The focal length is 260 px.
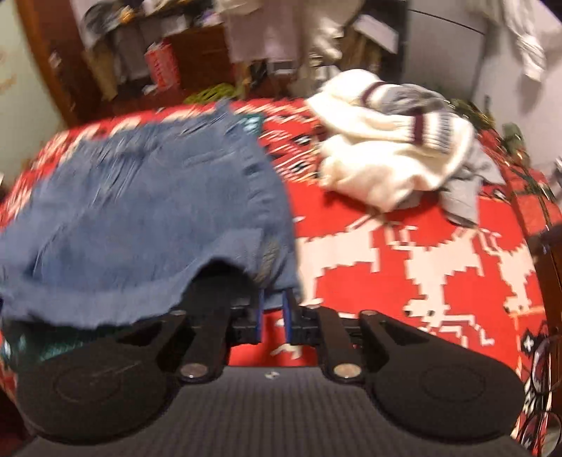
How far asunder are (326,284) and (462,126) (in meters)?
0.214

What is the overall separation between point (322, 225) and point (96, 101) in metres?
2.812

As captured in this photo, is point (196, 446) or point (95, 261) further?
point (95, 261)

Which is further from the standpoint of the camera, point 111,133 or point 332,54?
point 332,54

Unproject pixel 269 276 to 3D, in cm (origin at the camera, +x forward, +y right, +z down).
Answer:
(16.5, -0.1, 2.9)

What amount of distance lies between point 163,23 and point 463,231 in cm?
212.1

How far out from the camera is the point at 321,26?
0.726 meters

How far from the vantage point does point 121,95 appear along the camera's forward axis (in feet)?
6.507

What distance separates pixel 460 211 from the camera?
0.689 feet

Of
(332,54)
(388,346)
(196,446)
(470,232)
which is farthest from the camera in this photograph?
(332,54)

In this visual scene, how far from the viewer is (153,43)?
1.563 meters

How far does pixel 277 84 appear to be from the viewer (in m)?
1.512

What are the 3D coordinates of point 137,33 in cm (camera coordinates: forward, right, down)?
(162.6, -121.7, -179.1)

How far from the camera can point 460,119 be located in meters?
0.201

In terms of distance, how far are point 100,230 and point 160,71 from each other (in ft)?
6.877

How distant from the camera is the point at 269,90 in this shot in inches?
58.88

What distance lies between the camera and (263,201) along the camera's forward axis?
248mm

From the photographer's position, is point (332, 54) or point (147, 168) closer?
point (147, 168)

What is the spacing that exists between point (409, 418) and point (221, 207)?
233mm

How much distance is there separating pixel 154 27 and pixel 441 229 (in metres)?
2.518

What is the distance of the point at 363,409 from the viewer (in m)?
0.043

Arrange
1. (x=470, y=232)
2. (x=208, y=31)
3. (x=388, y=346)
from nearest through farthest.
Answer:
(x=388, y=346)
(x=470, y=232)
(x=208, y=31)

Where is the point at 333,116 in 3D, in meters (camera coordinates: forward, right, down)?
(0.260, 0.068, -0.125)
